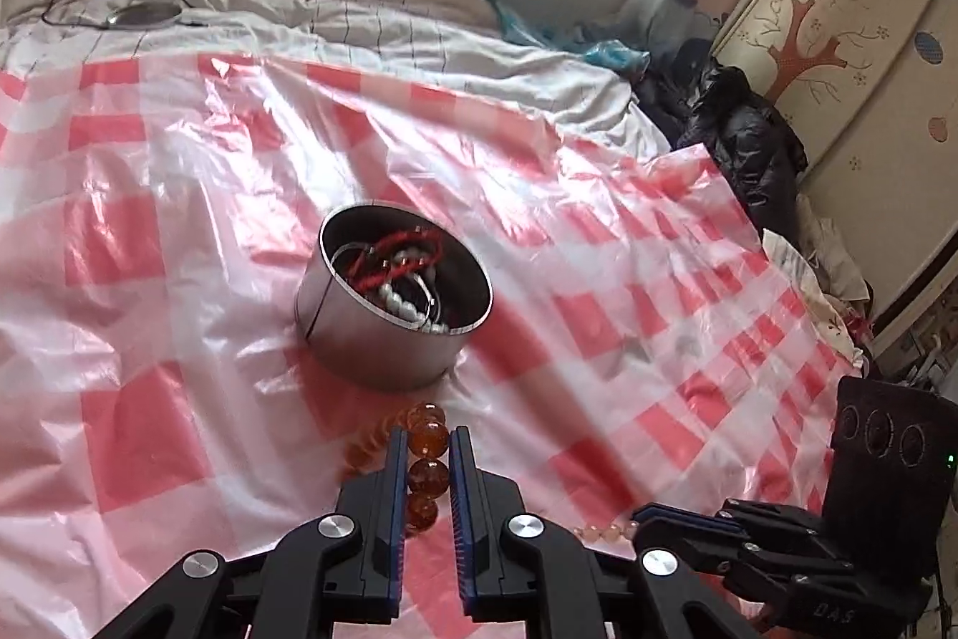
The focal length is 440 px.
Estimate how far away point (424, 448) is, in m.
0.127
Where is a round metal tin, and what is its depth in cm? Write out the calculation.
Location: (386, 347)
Endpoints: (308, 263), (470, 336)
Size in pixels = √((470 − 308)² + (336 − 263)²) = 178 px
Real size ≈ 8.4 cm
Depth = focal length × real size ÷ size in pixels = 440 × 8.4 ÷ 178 = 20.8 cm
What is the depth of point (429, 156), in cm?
37.6
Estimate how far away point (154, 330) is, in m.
0.179
